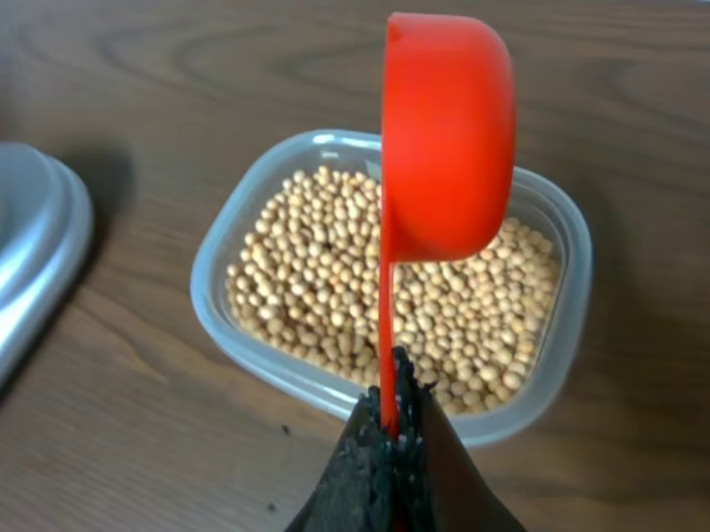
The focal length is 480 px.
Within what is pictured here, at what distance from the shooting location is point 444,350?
200 millimetres

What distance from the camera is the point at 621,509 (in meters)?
0.197

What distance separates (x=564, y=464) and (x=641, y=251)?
4.65 inches

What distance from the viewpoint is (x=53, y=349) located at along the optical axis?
307mm

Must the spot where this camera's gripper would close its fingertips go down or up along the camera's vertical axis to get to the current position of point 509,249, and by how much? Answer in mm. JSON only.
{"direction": "up", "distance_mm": 42}

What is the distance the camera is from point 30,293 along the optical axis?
0.301 m

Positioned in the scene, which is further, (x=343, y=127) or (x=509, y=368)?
(x=343, y=127)

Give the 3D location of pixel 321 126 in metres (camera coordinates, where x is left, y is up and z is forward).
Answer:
(0.023, 0.099, 0.340)

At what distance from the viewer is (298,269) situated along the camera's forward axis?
225 millimetres

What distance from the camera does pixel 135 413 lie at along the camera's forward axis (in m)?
0.274

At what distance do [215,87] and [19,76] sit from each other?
0.215 metres

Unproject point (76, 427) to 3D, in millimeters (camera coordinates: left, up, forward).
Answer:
(157, -91, 279)

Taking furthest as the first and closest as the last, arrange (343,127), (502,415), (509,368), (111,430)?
(343,127) → (111,430) → (509,368) → (502,415)

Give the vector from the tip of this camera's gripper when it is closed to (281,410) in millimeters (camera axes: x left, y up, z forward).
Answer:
(43, -41, 159)

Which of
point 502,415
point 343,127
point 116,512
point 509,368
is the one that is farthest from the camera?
point 343,127

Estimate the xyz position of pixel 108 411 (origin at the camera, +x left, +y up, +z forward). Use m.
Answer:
(0.138, -0.082, 0.278)

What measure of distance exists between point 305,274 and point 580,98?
214mm

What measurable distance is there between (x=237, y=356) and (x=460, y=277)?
10.1 cm

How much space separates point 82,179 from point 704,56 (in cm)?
44.2

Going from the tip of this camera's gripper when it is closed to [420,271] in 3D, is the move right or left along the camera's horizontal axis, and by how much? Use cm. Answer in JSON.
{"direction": "right", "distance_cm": 2.5}

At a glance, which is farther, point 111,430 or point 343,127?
point 343,127

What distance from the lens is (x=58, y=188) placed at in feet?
1.054

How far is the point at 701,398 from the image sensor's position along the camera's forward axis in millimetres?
208

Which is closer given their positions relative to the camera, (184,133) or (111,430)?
(111,430)

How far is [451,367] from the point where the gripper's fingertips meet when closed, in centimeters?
10.7

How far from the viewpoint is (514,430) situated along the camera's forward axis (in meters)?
0.159

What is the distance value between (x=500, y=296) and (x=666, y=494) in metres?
0.110
